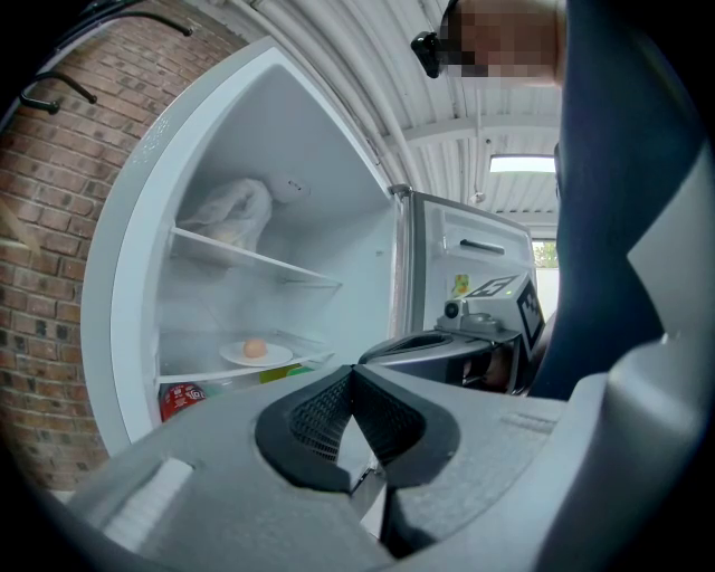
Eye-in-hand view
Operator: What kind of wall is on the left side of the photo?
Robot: A brick wall
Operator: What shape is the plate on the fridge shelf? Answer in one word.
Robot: Round
Operator: How far is it from the plate at pixel x=275, y=355 over to the point at x=348, y=314? In millimetres, please. Leave out the unit.
Robot: 217
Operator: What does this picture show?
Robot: A gripper is in front of an open refrigerator that holds a white plastic bag and a plate with a small orange-brown item on it, with a second gripper and a person at the right.
